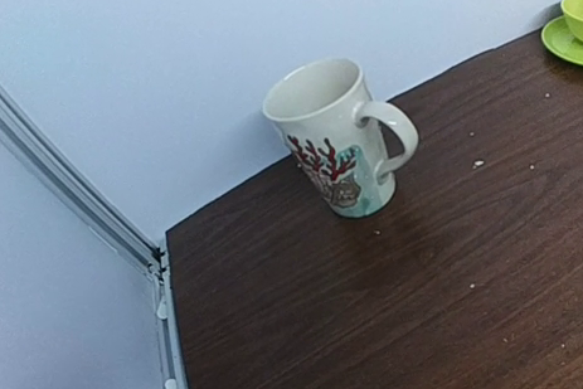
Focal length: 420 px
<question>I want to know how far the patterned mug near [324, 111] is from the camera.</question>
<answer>It's about 31.6 centimetres away.</answer>
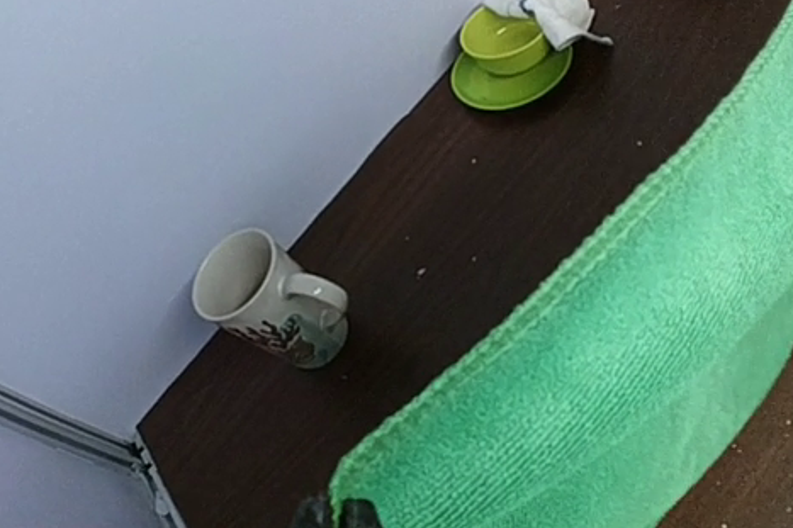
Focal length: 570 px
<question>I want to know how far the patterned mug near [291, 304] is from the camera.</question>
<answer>It's about 48.4 centimetres away.</answer>
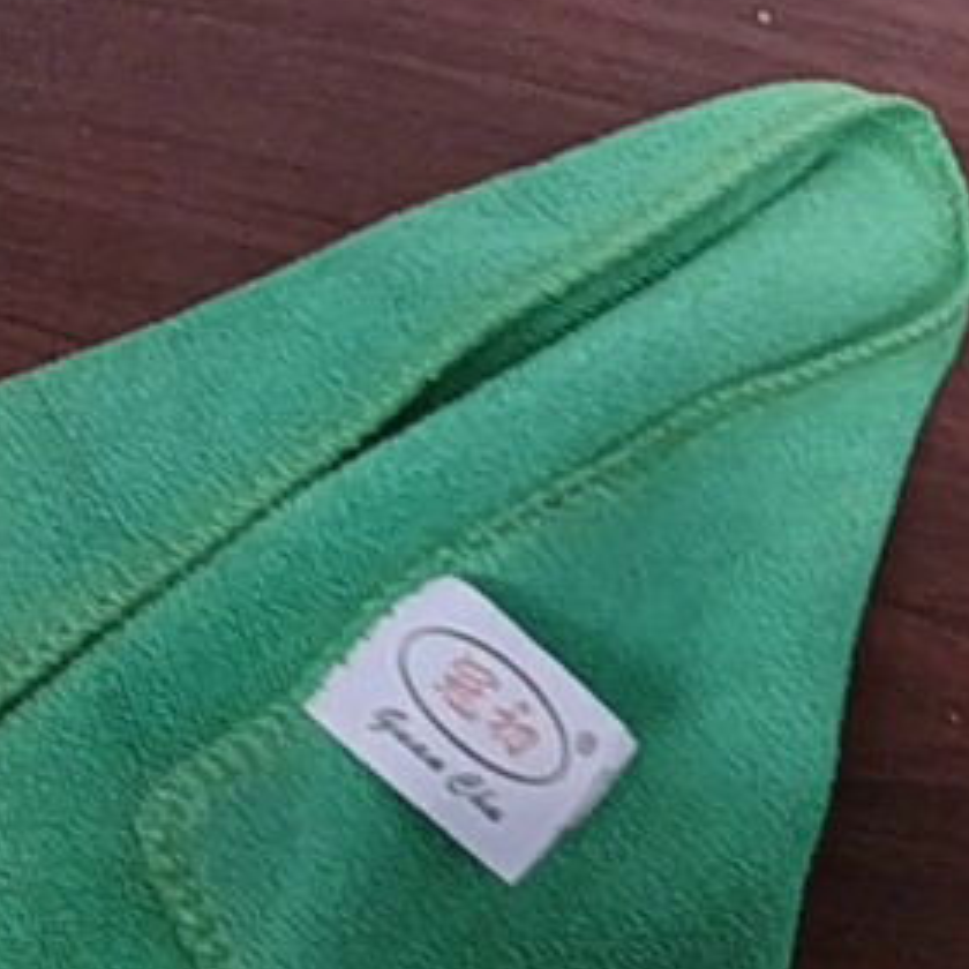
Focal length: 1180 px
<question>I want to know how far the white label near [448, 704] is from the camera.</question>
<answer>It's about 13.8 centimetres away.</answer>
